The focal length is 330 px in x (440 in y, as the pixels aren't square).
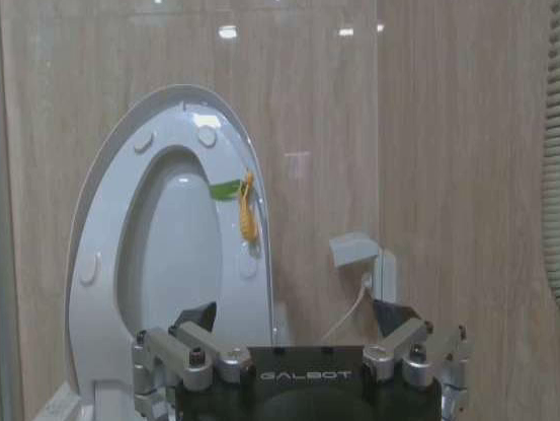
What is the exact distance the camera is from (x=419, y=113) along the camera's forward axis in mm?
660

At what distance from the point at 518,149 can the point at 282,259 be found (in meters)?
0.665

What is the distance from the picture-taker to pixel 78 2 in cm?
92.7

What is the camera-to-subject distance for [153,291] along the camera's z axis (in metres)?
0.661

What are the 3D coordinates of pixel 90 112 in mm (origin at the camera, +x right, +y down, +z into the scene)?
(-551, -214, 943)

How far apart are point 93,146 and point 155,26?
315mm

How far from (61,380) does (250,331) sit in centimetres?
74.6

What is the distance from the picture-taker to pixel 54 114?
37.24 inches

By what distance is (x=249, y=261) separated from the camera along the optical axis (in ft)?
1.942

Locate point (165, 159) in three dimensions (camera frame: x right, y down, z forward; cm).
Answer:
(-23.5, -7.8, 66.8)

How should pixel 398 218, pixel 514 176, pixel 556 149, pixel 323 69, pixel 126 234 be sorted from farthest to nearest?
pixel 323 69 → pixel 398 218 → pixel 126 234 → pixel 514 176 → pixel 556 149

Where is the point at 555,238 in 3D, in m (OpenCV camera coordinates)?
(0.251, 0.019, 0.289)

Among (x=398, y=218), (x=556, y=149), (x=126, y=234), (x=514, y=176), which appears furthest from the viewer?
(x=398, y=218)

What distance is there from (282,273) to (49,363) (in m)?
0.728

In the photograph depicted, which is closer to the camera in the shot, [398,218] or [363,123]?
[398,218]

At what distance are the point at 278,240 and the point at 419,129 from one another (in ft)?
1.509

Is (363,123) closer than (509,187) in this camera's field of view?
No

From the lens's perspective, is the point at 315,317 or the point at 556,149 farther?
the point at 315,317

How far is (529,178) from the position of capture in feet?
1.214

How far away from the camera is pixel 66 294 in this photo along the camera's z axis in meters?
0.597

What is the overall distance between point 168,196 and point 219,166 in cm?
12.9

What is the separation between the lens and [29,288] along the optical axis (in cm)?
97.0

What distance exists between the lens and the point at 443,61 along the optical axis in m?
0.566
